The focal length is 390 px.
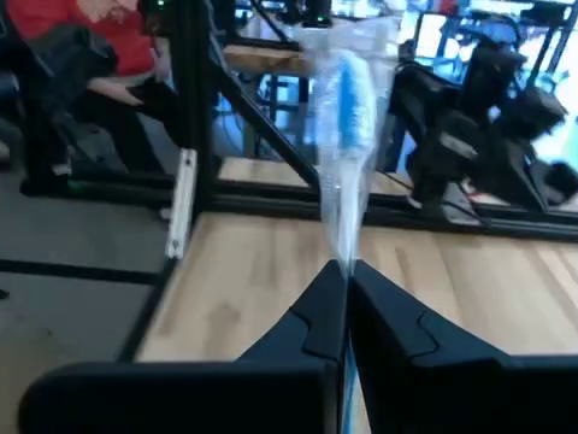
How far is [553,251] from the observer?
58.0 centimetres

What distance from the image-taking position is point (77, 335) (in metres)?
0.43

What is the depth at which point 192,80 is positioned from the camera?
1.619ft

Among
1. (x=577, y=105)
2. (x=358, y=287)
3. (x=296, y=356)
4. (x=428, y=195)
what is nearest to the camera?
(x=296, y=356)

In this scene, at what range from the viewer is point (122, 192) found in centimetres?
61.3

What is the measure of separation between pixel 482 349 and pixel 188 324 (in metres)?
0.42

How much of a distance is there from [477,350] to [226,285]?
450 mm

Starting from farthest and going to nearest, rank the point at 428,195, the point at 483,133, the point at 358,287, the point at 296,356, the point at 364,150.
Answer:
the point at 428,195
the point at 483,133
the point at 364,150
the point at 358,287
the point at 296,356

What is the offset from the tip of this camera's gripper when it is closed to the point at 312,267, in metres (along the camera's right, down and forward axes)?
(0.014, 0.049, 0.418)

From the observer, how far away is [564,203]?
1.343ft

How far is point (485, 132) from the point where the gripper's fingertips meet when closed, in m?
0.37

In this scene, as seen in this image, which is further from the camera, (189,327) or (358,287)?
(189,327)

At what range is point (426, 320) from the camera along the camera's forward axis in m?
0.07

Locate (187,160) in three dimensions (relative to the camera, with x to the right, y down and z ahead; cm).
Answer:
(-13.0, -7.2, 51.6)

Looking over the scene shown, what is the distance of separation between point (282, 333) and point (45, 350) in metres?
0.45

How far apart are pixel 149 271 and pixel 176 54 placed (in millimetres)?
265

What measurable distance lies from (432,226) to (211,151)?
1.164 feet

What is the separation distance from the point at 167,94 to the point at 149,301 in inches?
10.19

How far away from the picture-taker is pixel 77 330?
433 mm

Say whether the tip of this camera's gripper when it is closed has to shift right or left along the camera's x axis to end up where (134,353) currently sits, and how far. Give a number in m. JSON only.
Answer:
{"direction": "left", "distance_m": 0.174}

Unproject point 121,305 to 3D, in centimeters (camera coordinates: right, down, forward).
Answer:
(-18.9, 10.0, 45.8)

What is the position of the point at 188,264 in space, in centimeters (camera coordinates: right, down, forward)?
(-12.9, 6.1, 51.8)

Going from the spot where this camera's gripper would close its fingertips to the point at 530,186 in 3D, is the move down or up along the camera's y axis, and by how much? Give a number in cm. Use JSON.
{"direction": "up", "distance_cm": 4.9}

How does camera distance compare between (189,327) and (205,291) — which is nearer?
(189,327)

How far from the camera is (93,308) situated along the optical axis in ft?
1.49

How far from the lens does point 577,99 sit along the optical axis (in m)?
3.47

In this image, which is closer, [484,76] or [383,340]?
[383,340]
